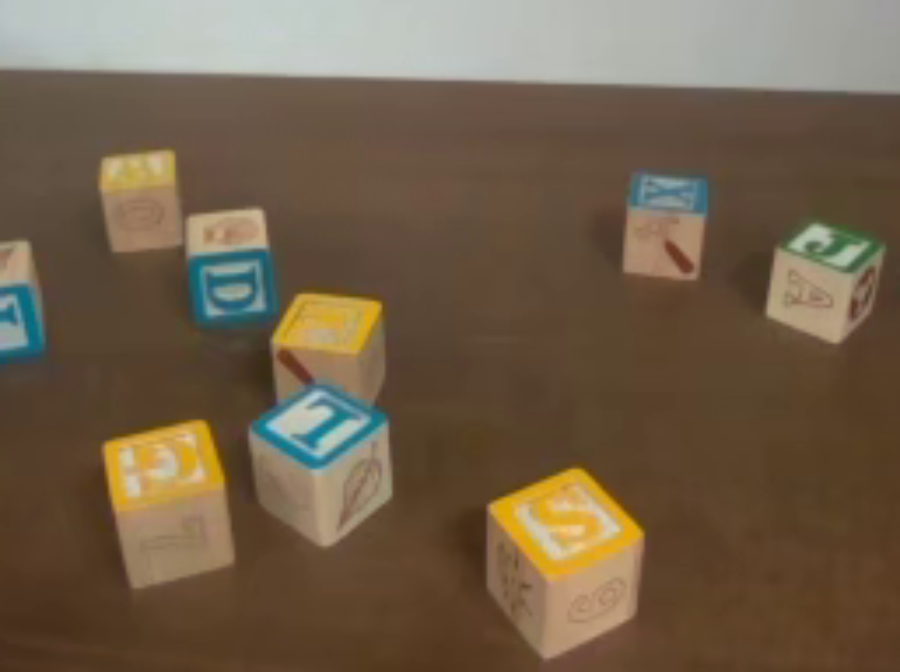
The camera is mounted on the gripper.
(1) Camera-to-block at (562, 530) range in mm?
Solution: ~300 millimeters
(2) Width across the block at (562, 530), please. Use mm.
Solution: ~43 millimeters
